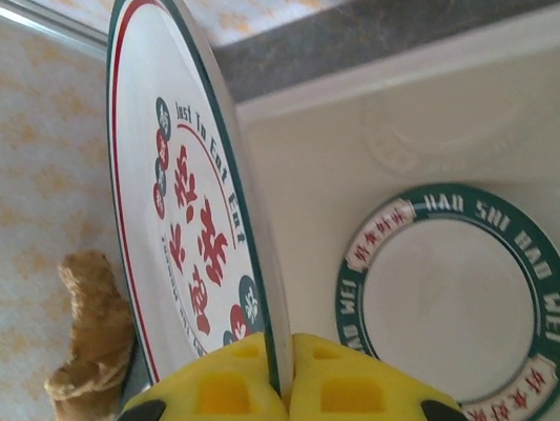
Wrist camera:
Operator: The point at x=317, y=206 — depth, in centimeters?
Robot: 43.8 centimeters
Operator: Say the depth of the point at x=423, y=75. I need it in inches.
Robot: 14.5 inches
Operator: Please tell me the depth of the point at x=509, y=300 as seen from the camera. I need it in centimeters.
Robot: 26.4 centimeters
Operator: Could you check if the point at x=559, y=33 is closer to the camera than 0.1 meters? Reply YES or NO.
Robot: NO
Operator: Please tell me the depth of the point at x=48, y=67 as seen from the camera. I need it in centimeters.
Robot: 70.0 centimeters
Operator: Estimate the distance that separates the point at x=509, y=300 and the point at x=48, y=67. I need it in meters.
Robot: 0.760 meters
